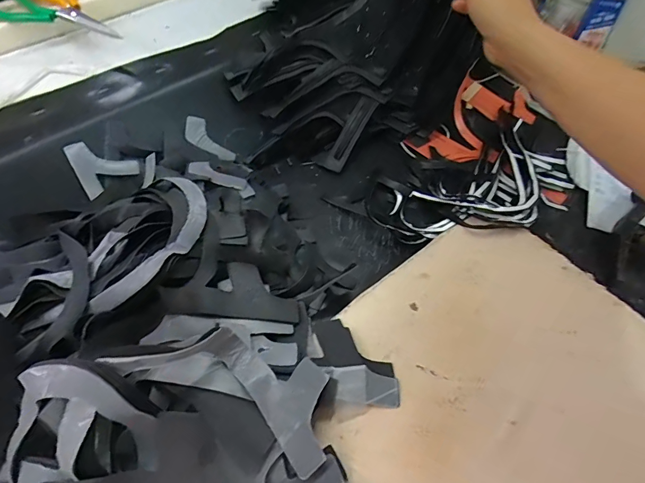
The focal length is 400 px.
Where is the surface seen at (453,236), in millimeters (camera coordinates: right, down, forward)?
(139, -5, 421)

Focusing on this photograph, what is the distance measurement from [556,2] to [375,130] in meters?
0.360

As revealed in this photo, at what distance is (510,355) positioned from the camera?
35.6 centimetres

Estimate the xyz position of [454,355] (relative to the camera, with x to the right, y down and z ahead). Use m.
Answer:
(0.117, 0.101, 0.353)

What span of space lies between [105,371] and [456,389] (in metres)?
0.270

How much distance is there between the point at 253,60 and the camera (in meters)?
0.516

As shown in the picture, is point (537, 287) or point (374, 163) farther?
point (374, 163)

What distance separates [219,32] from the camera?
0.544 meters

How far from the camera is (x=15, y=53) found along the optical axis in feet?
1.647

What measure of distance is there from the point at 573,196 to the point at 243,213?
0.409 m

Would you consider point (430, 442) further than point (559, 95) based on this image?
No

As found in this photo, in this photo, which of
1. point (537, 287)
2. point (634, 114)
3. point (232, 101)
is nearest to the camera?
point (634, 114)

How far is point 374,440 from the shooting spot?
0.312m

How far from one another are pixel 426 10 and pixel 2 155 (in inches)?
20.30

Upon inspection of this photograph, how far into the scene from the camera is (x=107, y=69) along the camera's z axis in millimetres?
487

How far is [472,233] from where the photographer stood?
42.4 centimetres

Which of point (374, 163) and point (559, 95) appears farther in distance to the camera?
point (374, 163)

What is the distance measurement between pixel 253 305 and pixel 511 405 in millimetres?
235

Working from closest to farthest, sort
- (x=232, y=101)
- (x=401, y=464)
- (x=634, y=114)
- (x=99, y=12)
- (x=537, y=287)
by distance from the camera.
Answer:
(x=401, y=464) < (x=634, y=114) < (x=537, y=287) < (x=232, y=101) < (x=99, y=12)

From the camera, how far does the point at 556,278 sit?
398mm

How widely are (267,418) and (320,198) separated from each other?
265 mm

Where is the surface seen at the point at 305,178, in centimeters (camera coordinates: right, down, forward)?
(-2.1, -7.9, 49.8)

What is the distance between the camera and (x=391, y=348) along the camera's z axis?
1.159 feet
